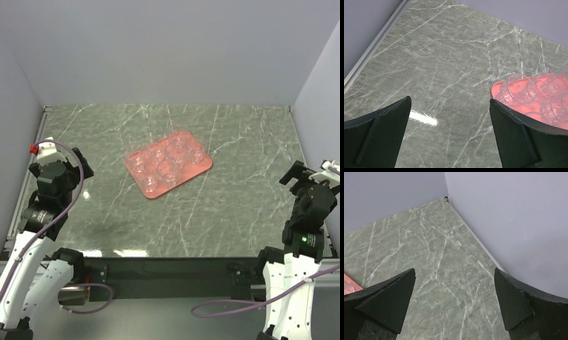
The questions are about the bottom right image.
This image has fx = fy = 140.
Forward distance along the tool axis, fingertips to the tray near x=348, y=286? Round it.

Estimated 11 centimeters.

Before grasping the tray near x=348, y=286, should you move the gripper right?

No.

